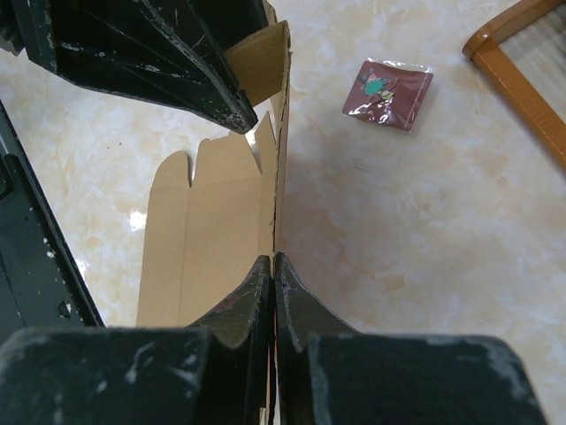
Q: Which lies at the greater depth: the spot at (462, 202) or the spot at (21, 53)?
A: spot at (21, 53)
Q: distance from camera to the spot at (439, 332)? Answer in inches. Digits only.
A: 11.9
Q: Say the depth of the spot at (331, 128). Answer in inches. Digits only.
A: 13.7
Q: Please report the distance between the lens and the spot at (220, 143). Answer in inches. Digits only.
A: 14.3
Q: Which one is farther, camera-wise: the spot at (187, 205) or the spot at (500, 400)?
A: spot at (187, 205)
